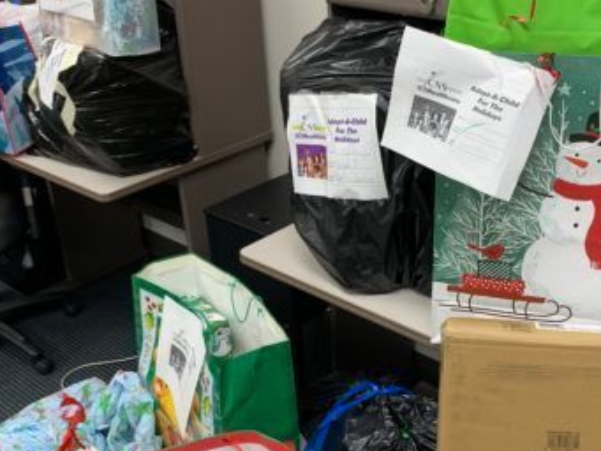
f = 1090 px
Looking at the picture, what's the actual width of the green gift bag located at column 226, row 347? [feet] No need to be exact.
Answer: Roughly 1 ft.
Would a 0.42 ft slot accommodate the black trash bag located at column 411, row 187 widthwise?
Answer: Nope.
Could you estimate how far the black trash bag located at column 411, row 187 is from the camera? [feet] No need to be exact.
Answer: Looks like 6 ft.
